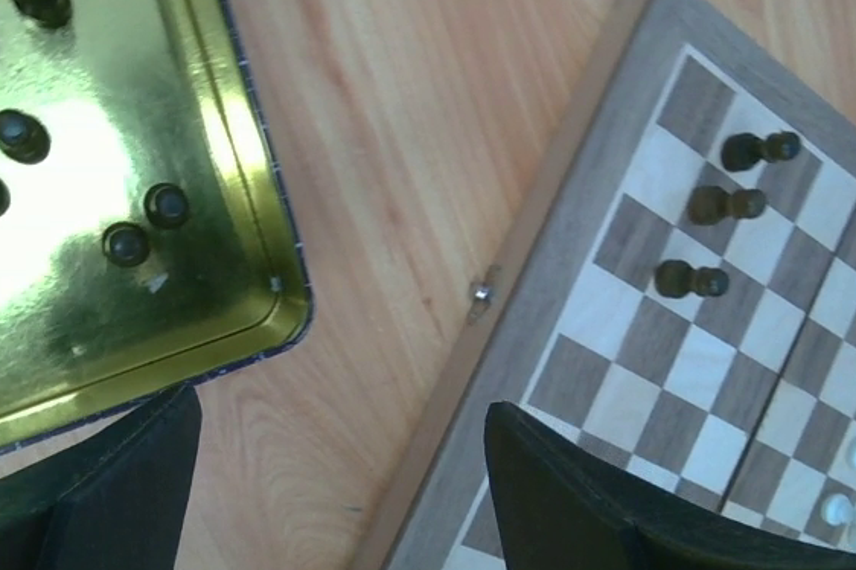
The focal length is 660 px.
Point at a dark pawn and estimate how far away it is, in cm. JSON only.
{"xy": [683, 279], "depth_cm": 26.2}
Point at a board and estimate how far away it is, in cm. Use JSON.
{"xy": [660, 377], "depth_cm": 27.8}
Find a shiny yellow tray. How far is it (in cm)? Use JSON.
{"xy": [58, 333], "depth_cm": 22.4}
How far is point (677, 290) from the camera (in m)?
0.27
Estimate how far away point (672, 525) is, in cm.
7.9
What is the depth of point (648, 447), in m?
0.28
